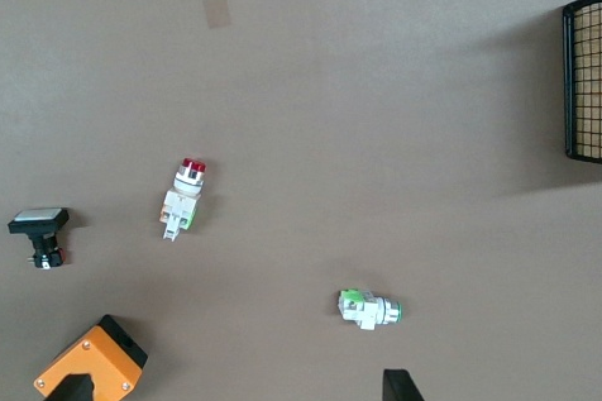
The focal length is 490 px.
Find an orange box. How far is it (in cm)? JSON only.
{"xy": [90, 359], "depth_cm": 48.2}
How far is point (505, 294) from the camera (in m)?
0.545
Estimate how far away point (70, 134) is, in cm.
50.8
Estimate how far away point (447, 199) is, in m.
0.524
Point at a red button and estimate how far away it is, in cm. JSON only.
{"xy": [181, 200], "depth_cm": 49.0}
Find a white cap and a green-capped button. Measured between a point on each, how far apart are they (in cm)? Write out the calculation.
White cap: pixel (42, 235), depth ≈ 49.9 cm
Green-capped button: pixel (372, 309), depth ≈ 50.5 cm
Difference in the image plane ≈ 34.7 cm
Depth difference = 50.5 − 49.9 = 0.6 cm
Distance = √(difference in the image plane² + depth difference²) = √(34.7² + 0.6²) = 34.7 cm
